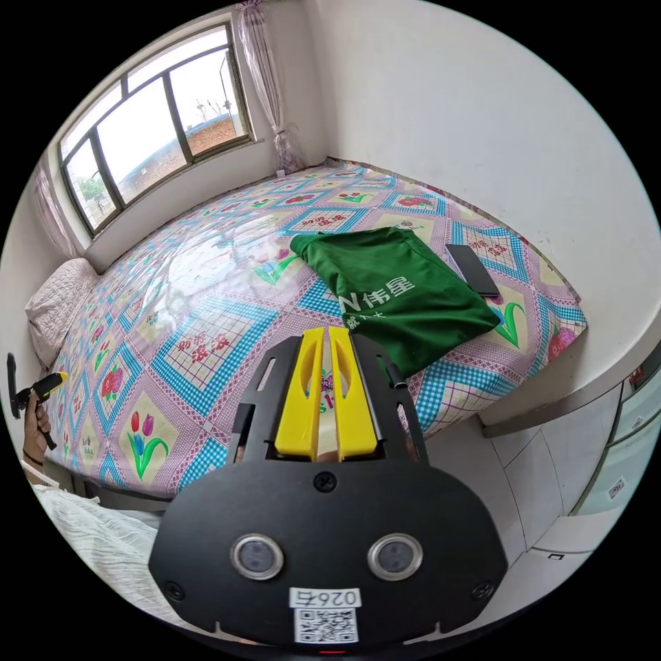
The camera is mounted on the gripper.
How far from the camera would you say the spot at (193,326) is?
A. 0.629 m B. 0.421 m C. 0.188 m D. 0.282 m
B
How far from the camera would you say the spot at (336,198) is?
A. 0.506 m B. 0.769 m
B
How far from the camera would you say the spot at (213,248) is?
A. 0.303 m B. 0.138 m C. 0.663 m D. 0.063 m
C
